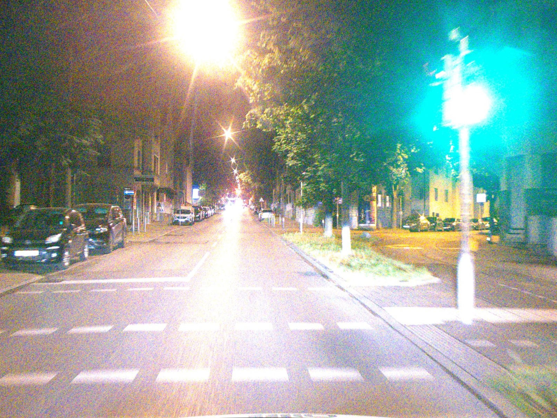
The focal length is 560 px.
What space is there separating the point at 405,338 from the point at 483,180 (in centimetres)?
3787

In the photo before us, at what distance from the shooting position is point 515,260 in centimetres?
1697

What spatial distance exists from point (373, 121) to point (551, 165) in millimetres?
13334

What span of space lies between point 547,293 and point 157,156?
4470cm

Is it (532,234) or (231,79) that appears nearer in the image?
(231,79)

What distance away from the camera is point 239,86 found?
17874 millimetres

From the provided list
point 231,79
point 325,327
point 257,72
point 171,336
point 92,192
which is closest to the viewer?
point 171,336

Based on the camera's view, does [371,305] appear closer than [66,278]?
Yes

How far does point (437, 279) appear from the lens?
11.5 meters

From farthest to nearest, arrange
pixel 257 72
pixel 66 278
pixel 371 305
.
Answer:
pixel 257 72, pixel 66 278, pixel 371 305

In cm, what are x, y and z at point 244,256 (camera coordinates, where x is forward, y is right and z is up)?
(1824, -111, -146)

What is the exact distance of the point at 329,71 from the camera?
14.8m

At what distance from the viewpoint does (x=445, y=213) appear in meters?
71.6

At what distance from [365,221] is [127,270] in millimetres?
31885

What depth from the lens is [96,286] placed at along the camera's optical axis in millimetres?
11136

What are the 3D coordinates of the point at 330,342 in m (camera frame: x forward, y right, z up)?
(6.49, 0.60, -1.47)

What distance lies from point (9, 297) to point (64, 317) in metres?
2.73

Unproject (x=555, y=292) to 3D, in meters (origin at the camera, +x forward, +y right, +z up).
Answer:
(10.48, 5.08, -1.46)

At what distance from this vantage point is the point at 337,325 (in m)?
7.29

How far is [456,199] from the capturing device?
76701mm

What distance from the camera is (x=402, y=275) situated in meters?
11.6

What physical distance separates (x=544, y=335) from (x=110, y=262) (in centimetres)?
1265

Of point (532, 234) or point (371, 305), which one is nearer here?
point (371, 305)
